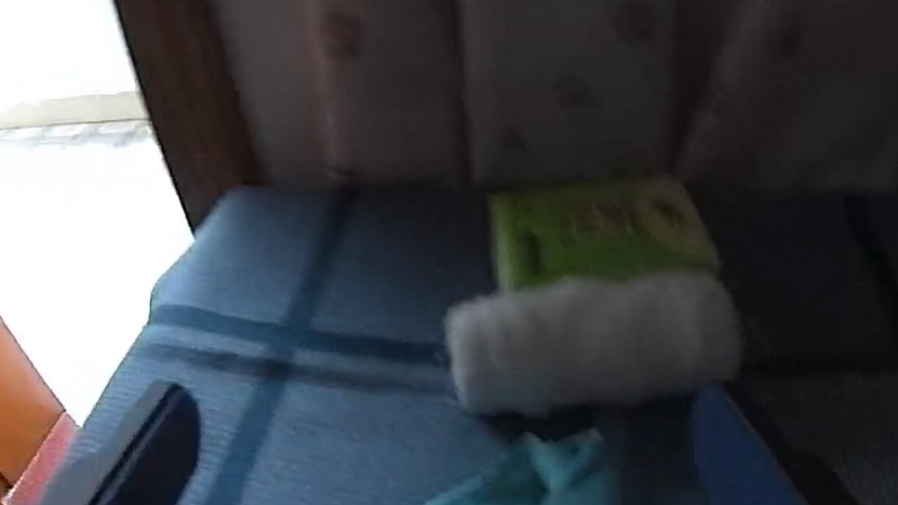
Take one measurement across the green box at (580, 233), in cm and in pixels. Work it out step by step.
Real span ≈ 6.9 cm
Endpoints: (493, 241), (703, 224)
Span in the image = sqrt((703 - 493)^2 + (241 - 224)^2) = 211 px
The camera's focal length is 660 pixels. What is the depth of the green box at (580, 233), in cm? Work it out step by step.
Distance from the camera = focal length * real span / span in the image = 660 * 6.9 / 211 = 21.6 cm
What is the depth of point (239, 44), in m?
0.29
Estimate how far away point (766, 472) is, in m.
0.08
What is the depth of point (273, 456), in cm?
17.8
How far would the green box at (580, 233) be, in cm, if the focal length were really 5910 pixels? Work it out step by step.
Distance from the camera = focal length * real span / span in the image = 5910 * 6.9 / 211 = 193.3 cm
